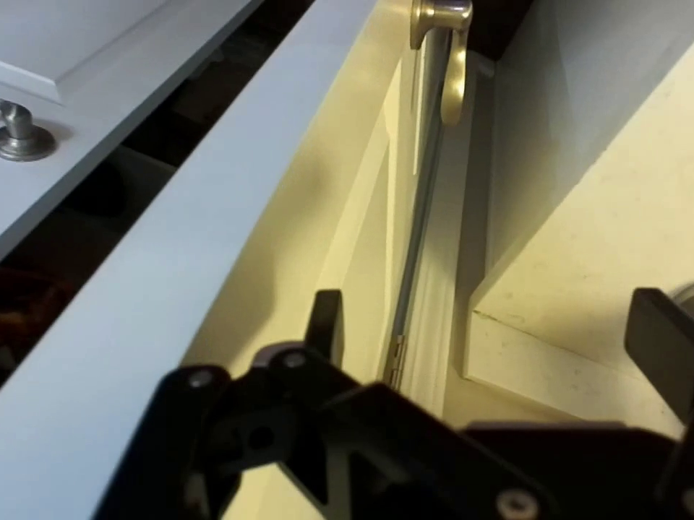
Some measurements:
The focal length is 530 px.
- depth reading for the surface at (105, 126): 0.735 m.
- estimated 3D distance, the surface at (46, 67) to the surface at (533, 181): 0.705 m.
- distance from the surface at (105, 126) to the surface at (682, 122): 0.696 m.
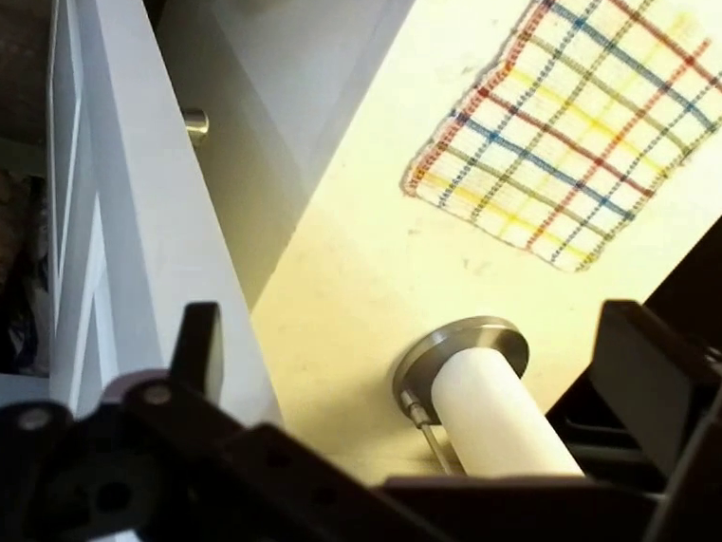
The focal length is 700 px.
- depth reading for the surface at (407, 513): 0.082 m.
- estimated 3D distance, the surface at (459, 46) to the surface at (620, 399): 0.473 m.
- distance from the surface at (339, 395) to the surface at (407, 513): 0.745 m.
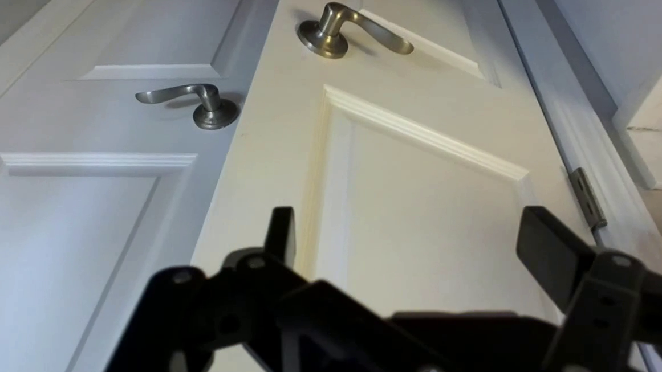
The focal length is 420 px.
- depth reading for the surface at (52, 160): 0.568 m.
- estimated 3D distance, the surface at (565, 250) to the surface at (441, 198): 0.302 m.
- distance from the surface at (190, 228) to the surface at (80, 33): 0.524 m.
